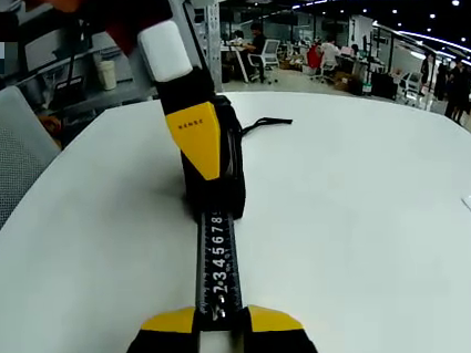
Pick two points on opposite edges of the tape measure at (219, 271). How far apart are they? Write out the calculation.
Real span ≈ 2.3 cm
Edge pixels: (197, 271), (237, 271)
Span in pixels = 237 - 197 = 40 px
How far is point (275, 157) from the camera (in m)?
0.27
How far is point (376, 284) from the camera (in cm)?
13.1
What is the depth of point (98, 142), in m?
0.34
